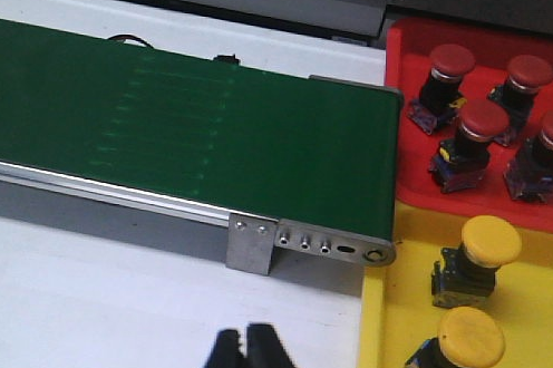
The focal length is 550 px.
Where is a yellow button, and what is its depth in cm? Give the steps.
Location: (471, 338)
Opposite edges: (438, 338), (503, 338)
Apparent size = 503 − 438 = 65 px
Actual size ≈ 3.7 cm
Depth = focal length × actual size / apparent size = 550 × 3.7 / 65 = 31.3 cm
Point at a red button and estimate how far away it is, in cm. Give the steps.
Location: (453, 59)
Opposite edges: (432, 60), (474, 60)
Apparent size = 474 − 432 = 42 px
Actual size ≈ 3.4 cm
Depth = focal length × actual size / apparent size = 550 × 3.4 / 42 = 44.5 cm
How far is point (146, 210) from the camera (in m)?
0.39
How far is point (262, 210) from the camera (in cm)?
37.3
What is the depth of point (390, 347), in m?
0.39
